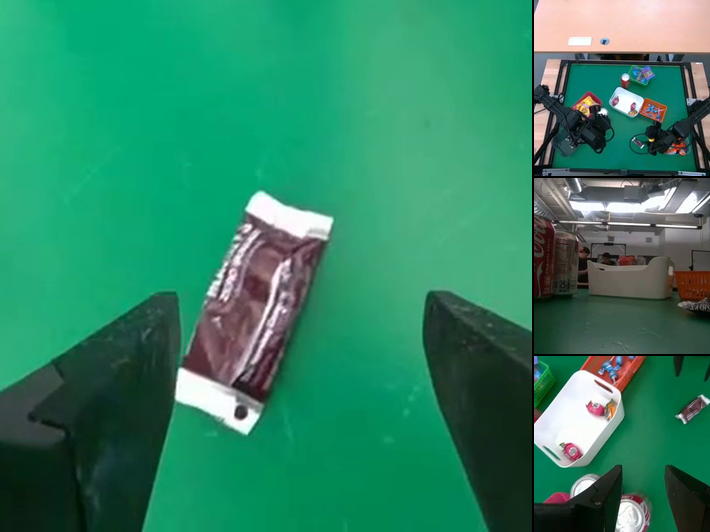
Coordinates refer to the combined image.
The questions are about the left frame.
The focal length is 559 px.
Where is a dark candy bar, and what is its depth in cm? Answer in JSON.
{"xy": [257, 310], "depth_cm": 18.7}
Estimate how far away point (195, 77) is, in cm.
23.4
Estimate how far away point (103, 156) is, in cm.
23.1
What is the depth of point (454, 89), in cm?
21.0
